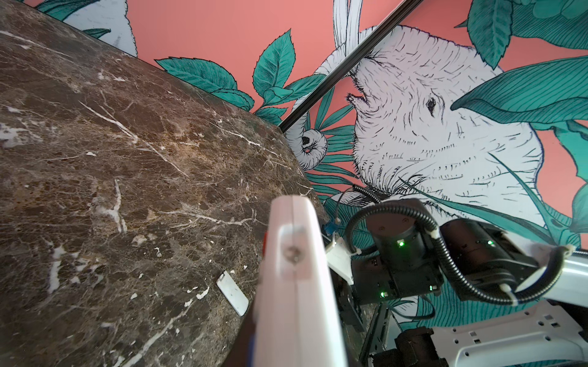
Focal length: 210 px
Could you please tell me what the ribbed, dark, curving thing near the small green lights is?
A corrugated cable or hose
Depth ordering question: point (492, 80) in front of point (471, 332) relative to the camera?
no
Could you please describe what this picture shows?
A robot arm with black joints and a corrugated cable is beside a brown marble-patterned surface, with a pale gripper part in the foreground and a mural of white animals and teal leaves on a coral pink background.
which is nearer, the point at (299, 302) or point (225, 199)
the point at (299, 302)
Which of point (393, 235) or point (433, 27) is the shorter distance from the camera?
point (393, 235)
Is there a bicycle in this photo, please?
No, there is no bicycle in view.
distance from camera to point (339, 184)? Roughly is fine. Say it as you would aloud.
eighty-two centimetres
